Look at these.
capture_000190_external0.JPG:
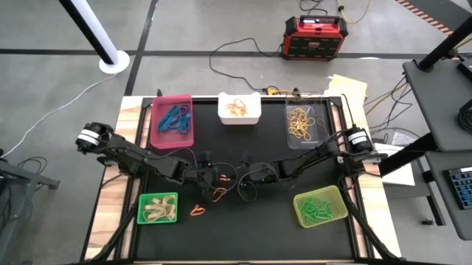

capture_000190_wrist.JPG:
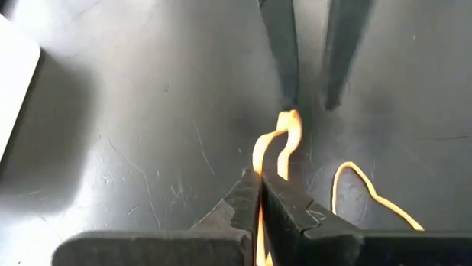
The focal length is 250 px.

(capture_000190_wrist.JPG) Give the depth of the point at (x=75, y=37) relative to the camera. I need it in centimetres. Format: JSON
{"value_cm": 28.7}

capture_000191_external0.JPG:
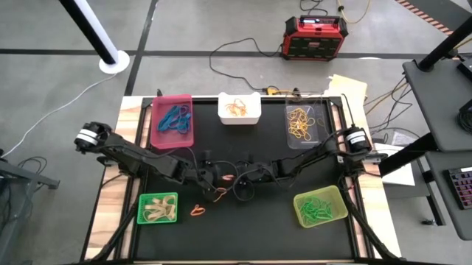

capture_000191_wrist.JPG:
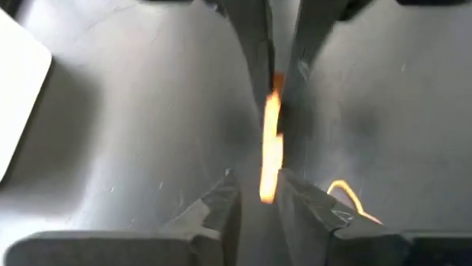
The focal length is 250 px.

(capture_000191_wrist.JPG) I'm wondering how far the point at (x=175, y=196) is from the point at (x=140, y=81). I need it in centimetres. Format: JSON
{"value_cm": 13.1}

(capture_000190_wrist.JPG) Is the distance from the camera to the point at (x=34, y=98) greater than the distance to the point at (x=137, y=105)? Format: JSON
{"value": true}

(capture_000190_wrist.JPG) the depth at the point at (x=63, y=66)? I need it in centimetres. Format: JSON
{"value_cm": 27.4}

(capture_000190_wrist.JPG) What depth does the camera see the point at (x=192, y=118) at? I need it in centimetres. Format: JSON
{"value_cm": 20.9}

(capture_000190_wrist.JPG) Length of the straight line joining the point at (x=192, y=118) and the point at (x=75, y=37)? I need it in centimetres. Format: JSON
{"value_cm": 19.5}

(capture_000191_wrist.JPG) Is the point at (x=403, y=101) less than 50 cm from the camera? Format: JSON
{"value": true}

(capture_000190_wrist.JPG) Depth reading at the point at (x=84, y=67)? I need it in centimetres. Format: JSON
{"value_cm": 26.5}

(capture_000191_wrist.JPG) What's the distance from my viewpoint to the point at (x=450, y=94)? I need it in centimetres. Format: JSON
{"value_cm": 18.5}

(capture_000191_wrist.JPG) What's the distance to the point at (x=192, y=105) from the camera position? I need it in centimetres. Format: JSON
{"value_cm": 23.4}

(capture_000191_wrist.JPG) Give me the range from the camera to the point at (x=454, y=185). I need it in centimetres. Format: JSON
{"value_cm": 16.3}

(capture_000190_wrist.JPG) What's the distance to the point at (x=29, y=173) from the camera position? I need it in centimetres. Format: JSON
{"value_cm": 23.3}

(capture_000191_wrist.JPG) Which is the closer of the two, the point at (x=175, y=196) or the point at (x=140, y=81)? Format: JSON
{"value": "point at (x=175, y=196)"}

